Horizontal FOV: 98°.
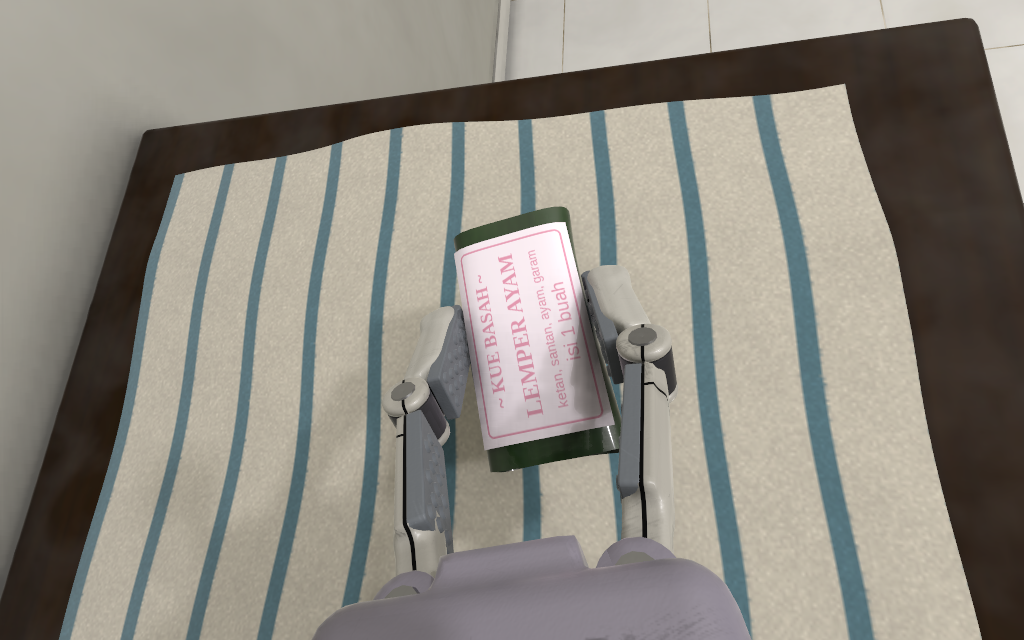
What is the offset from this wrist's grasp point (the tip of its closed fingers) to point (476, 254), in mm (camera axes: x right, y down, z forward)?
(-15, -25, 11)

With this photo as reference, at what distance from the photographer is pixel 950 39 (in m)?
0.207

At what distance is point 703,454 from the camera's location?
7.33 inches

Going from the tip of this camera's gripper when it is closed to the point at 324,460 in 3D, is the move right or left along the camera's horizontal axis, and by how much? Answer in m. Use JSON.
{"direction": "left", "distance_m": 0.098}

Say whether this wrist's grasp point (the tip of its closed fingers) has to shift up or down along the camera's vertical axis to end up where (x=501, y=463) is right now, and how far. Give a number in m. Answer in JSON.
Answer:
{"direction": "down", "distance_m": 0.035}

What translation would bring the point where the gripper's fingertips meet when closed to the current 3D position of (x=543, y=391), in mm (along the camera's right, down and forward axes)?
(5, 15, -5)

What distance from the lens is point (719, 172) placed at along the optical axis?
216 millimetres

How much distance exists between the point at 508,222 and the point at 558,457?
0.238ft

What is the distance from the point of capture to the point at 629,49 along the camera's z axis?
1266 mm

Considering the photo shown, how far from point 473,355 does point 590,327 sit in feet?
0.116

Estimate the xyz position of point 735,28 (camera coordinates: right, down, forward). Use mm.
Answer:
(600, -782, 1205)

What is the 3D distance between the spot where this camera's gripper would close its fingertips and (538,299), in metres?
0.011

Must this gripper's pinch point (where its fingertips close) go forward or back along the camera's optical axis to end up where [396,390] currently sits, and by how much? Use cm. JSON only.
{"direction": "back", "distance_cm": 2.0}

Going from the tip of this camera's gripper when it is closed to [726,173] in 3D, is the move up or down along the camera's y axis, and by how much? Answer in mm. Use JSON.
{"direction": "up", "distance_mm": 74}

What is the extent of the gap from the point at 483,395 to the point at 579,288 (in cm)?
4.2

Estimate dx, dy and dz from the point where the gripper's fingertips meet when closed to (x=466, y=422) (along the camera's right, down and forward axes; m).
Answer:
(-0.026, 0.044, 0.084)

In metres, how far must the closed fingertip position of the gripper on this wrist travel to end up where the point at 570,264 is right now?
0.025

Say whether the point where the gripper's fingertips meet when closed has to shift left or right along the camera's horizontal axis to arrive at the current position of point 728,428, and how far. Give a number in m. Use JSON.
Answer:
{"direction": "right", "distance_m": 0.086}

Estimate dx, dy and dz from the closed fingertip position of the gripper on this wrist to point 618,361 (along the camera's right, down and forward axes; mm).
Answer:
(22, 6, -21)

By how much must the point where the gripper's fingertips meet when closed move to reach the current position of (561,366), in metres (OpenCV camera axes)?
(0.010, 0.009, -0.005)
